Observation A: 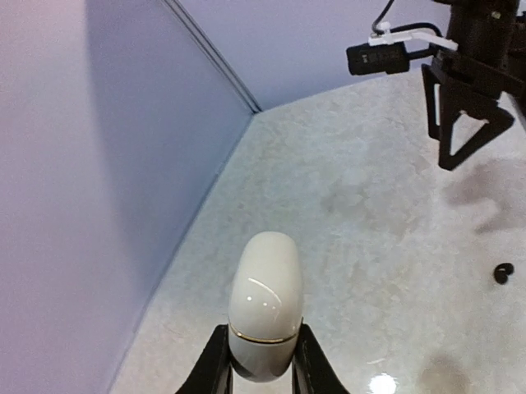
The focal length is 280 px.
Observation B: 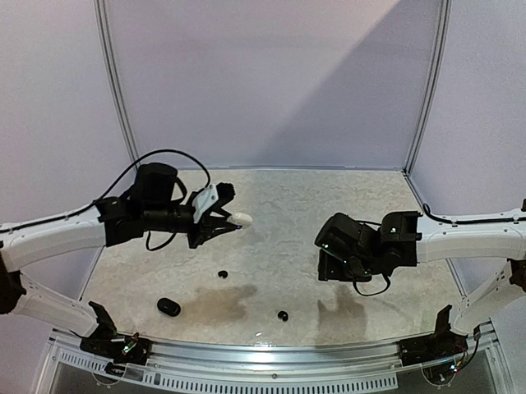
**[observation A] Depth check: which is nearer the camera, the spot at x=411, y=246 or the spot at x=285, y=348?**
the spot at x=285, y=348

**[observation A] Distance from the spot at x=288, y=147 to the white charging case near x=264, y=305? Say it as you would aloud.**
fifty-nine centimetres

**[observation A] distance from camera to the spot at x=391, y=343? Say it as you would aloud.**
twenty-six centimetres

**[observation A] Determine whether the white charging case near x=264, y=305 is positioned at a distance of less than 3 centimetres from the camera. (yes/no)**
no

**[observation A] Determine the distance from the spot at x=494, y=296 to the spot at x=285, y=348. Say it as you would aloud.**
thirty centimetres

